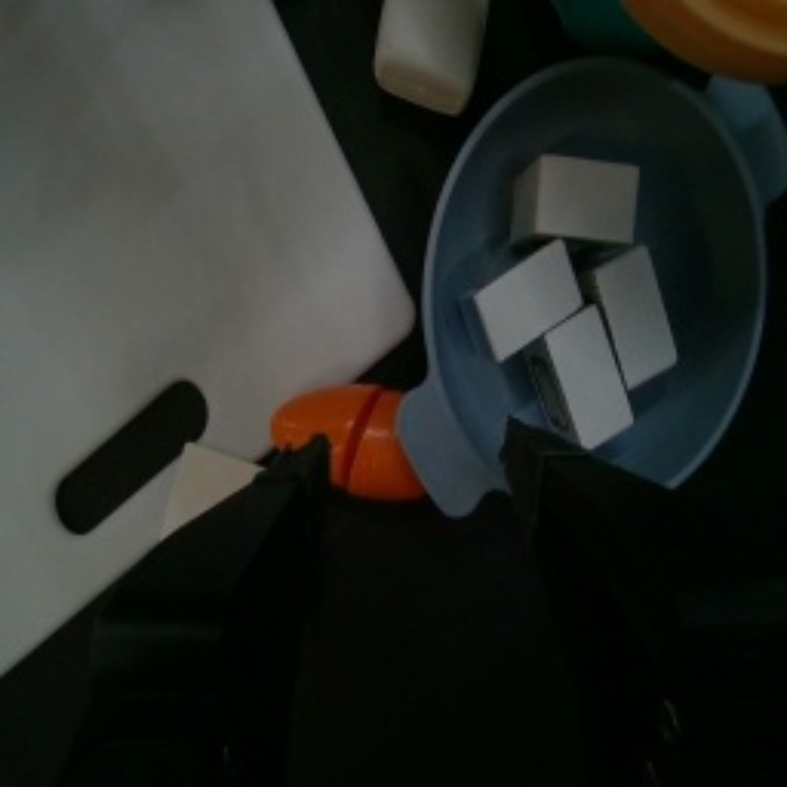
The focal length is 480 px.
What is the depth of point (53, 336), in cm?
20.5
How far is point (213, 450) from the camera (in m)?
0.207
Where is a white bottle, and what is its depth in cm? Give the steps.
Position in the image: (428, 53)
Edges: (379, 41), (476, 59)
Span in pixels = √((476 − 379)² + (59 − 41)²) = 99 px
Real span ≈ 3.5 cm
Distance from the camera = focal length × real span / span in pixels = 480 × 3.5 / 99 = 17.0 cm
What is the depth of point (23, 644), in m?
0.212
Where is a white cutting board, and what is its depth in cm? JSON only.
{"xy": [179, 201], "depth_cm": 20.2}
